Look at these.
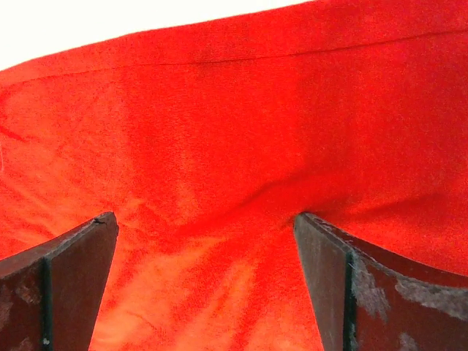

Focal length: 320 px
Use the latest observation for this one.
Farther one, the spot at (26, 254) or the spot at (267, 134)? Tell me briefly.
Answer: The spot at (267, 134), by depth.
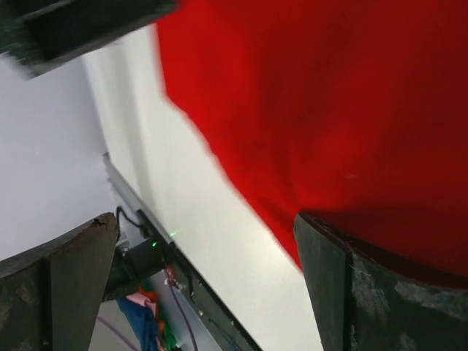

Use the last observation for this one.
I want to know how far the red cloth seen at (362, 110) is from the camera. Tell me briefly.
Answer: Roughly 13.5cm.
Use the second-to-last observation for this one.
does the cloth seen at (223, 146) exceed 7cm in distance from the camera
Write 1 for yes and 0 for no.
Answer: 1
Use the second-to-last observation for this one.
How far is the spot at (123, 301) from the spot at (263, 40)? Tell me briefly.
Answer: I get 18.5cm.
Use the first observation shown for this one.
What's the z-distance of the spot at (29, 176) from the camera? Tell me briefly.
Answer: Roughly 21.9cm from the viewpoint.
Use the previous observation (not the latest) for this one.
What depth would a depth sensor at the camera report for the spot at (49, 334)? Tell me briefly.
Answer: The depth is 8.1cm.
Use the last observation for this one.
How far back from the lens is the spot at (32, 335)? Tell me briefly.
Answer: The depth is 7.2cm.
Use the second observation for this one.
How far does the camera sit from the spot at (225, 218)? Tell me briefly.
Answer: Close to 32.6cm.
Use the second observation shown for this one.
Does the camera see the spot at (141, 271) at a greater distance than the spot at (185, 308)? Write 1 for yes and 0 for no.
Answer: 0
